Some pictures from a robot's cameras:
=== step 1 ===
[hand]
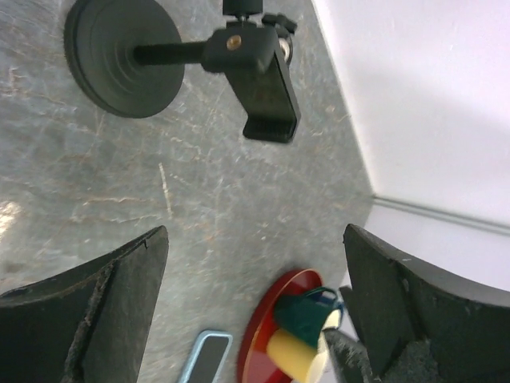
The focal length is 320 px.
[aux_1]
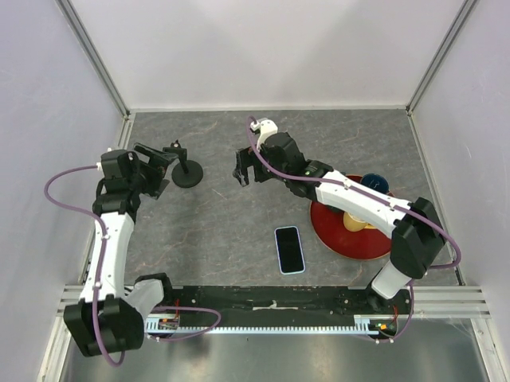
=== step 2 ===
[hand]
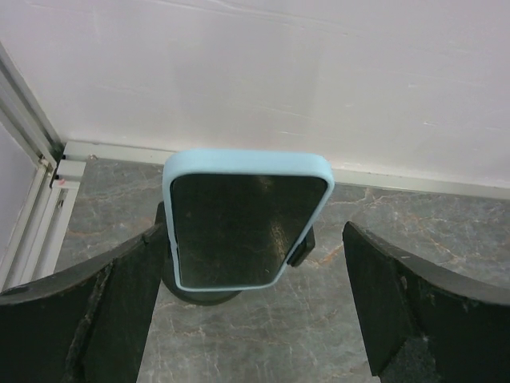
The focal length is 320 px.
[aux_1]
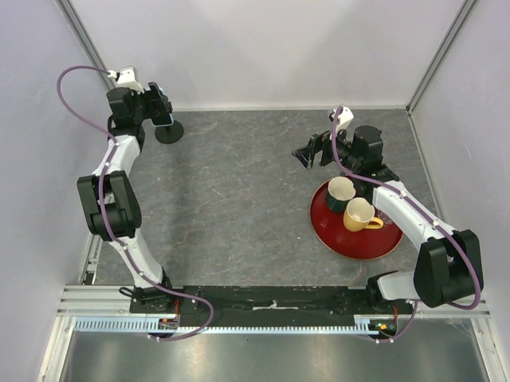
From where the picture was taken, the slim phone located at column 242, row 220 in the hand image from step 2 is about 15.4 cm away.
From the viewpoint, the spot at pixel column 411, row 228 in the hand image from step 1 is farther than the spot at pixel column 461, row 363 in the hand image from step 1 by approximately 90.3 cm.
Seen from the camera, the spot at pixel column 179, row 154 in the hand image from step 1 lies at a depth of 36.4 cm.
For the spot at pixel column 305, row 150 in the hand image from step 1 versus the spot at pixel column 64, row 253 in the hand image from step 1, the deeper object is the spot at pixel column 305, row 150 in the hand image from step 1.
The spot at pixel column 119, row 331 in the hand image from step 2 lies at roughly 9.9 cm from the camera.
